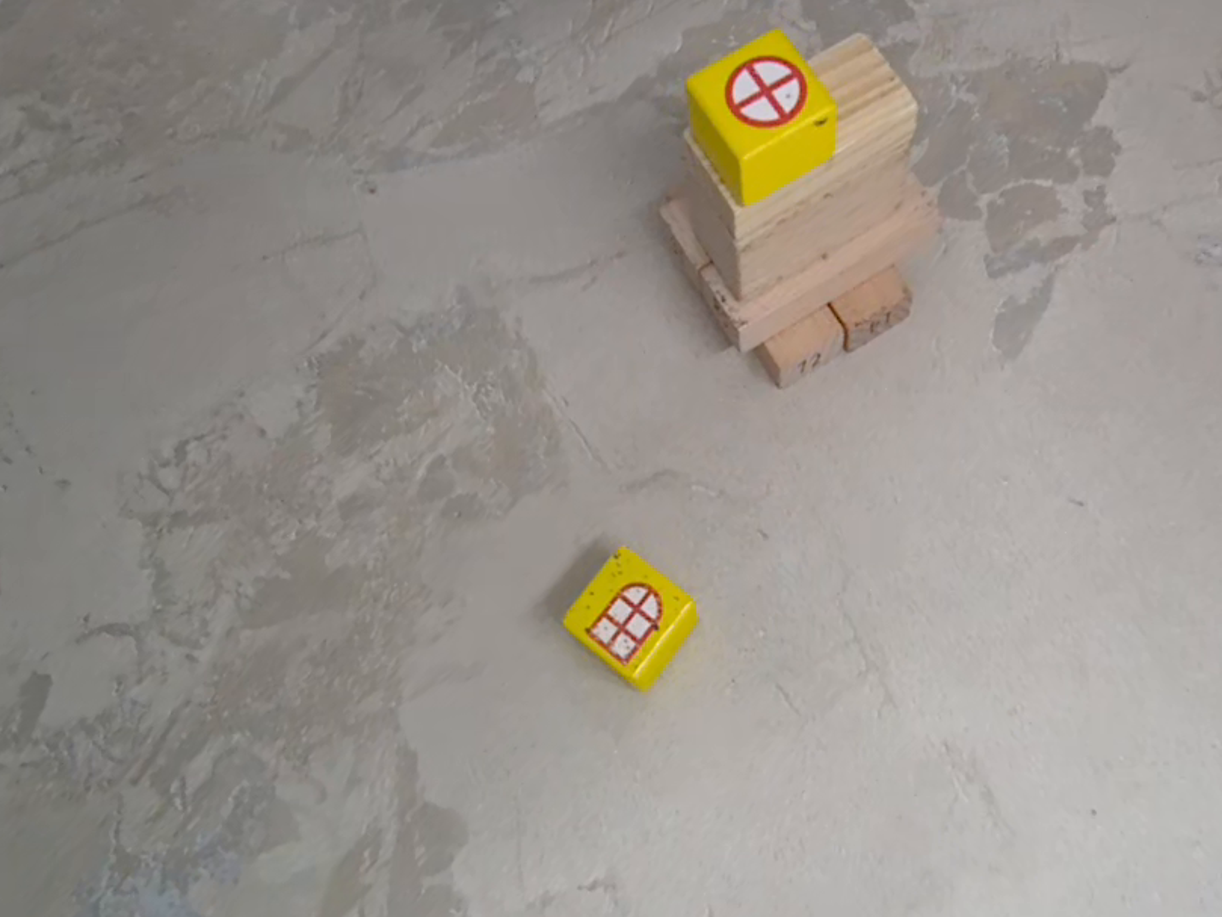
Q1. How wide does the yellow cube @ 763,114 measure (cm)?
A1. about 3.4 cm

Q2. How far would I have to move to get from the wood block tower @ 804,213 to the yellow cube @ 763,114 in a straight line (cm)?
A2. about 3.8 cm

